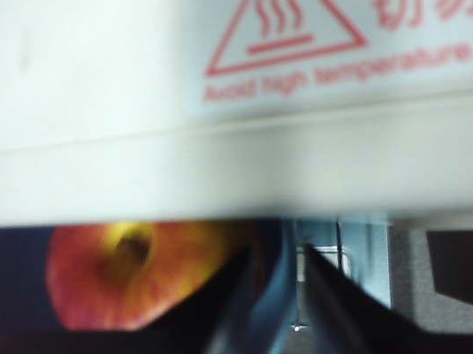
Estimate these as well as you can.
The gripper should point straight at the apple near (116, 275). How far must it move in each in-plane direction?
A: 52 millimetres to the right, then 3 millimetres down B: 52 millimetres to the left, then 3 millimetres down
B
What's the distance from my viewpoint to the apple near (116, 275)?
A: 257 millimetres B: 128 millimetres
B
